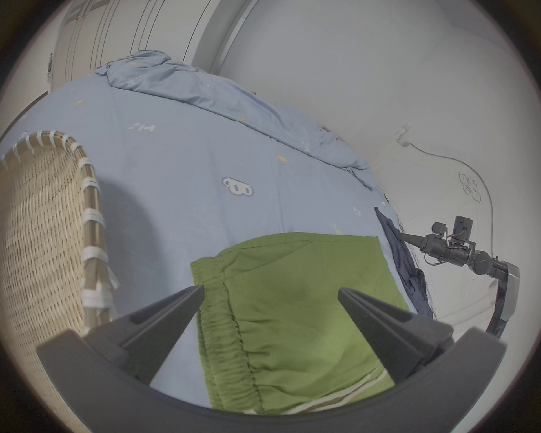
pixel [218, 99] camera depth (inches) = 13.8
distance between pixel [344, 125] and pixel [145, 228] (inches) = 71.8
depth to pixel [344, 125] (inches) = 52.1
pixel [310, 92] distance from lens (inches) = 41.9
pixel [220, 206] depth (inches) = 7.5
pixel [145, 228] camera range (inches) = 4.9
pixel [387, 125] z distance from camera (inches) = 39.9
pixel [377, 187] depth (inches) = 36.1
